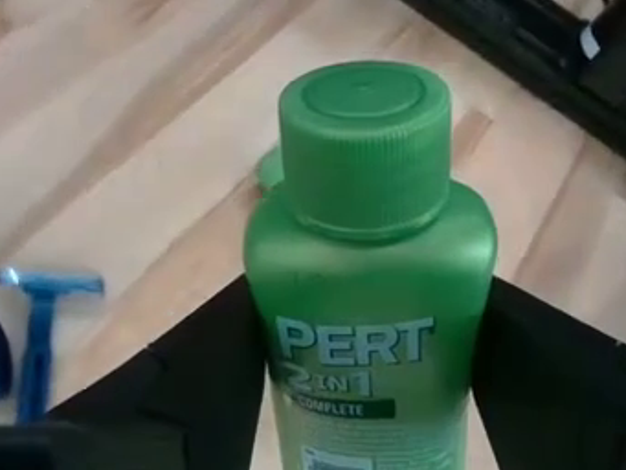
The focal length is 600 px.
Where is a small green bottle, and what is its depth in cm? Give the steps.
Location: (371, 234)
Edges: (256, 299), (485, 299)
Apparent span = 485 − 256 = 229 px
Physical span ≈ 3.3 cm
Depth = focal length × physical span / apparent span = 600 × 3.3 / 229 = 8.6 cm
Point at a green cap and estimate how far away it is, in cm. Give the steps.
Location: (368, 107)
Edges: (281, 149), (450, 149)
Apparent span = 450 − 281 = 169 px
Physical span ≈ 2.3 cm
Depth = focal length × physical span / apparent span = 600 × 2.3 / 169 = 8.2 cm
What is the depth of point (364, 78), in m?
0.087
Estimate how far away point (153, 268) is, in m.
0.255
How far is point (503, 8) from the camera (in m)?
0.396
